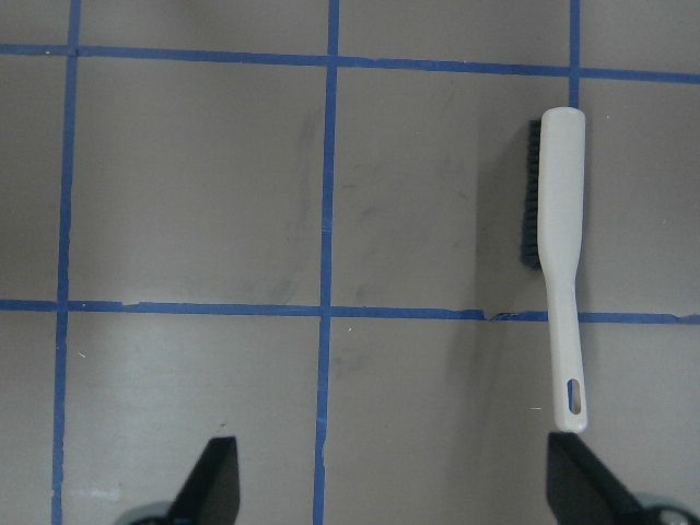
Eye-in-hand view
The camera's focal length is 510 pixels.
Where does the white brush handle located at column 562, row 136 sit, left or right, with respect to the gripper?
Right, judging by the image.
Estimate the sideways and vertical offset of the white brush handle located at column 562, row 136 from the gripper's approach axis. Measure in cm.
The gripper should go 17.1 centimetres right and 14.2 centimetres up.
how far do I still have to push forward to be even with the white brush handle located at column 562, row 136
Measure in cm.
Approximately 29.5 centimetres.
